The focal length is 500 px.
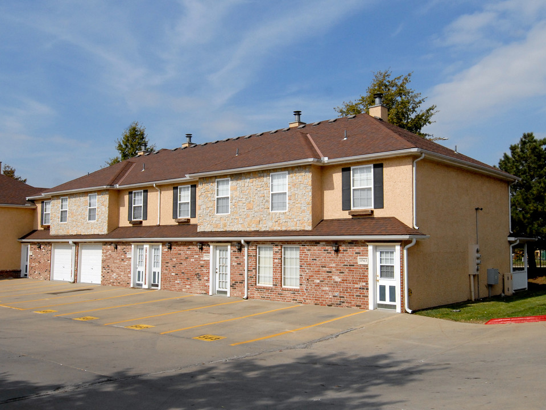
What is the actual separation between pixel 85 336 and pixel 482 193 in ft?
53.7

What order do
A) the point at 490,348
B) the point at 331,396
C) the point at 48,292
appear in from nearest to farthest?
the point at 331,396 → the point at 490,348 → the point at 48,292

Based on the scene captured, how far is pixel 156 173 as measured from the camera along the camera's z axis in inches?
1056

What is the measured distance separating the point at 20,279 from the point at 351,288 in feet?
80.3

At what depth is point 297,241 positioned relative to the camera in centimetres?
1834

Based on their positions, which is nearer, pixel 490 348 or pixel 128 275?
pixel 490 348

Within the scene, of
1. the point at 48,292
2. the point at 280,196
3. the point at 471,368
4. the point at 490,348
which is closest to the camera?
the point at 471,368

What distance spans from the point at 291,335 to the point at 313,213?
20.4 ft

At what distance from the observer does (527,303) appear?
1780 centimetres

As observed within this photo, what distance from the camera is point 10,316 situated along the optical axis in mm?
16635

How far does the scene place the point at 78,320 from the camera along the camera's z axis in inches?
624

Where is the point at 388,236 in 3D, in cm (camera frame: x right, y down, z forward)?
(362, 97, 1558)

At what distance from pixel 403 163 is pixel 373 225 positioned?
2.33 meters

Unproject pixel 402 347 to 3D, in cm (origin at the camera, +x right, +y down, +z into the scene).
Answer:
(298, 328, 1141)

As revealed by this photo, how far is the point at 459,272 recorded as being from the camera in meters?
18.6

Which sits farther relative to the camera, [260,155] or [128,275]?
[128,275]

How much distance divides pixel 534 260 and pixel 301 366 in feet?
95.4

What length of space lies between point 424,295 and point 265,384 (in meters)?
9.57

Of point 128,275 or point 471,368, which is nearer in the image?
point 471,368

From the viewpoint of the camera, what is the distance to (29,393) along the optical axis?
7659mm

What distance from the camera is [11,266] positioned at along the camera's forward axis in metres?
32.7

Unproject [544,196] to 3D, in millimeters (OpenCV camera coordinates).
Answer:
(16986, -516, 31013)

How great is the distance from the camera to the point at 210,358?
10426mm
